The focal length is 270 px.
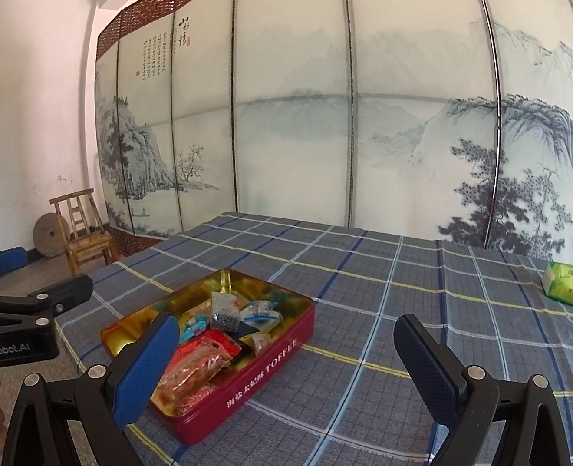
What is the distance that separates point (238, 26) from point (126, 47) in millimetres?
985

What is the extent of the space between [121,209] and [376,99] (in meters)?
1.795

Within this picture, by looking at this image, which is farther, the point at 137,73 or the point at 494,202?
the point at 137,73

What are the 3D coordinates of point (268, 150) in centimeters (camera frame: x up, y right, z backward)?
(32.1, -7.1, -100.0)

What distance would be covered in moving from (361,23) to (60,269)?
2.834 metres

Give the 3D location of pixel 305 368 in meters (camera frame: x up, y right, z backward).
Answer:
(-0.160, 0.023, -0.289)

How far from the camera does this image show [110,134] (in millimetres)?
1498

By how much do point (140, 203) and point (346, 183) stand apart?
1349 mm

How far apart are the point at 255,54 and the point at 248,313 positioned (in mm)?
987

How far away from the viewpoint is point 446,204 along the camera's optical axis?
74.9 centimetres

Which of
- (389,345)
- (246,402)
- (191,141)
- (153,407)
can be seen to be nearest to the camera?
(153,407)

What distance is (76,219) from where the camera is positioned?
1.689 m

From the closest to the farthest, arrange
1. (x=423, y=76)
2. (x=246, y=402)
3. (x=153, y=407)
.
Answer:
(x=153, y=407) → (x=246, y=402) → (x=423, y=76)

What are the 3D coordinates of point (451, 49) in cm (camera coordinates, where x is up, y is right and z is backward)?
(58.4, 52.1, -57.6)

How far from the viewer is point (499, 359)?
0.810 feet

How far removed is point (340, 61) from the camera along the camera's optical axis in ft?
2.514

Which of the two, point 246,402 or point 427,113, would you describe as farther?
point 427,113

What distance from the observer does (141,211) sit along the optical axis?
5.253 ft

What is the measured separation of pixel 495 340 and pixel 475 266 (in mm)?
280

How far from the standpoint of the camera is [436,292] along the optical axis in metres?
0.425

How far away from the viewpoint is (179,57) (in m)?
1.115

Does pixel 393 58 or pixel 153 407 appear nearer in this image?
pixel 153 407

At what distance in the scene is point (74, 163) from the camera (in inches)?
88.22
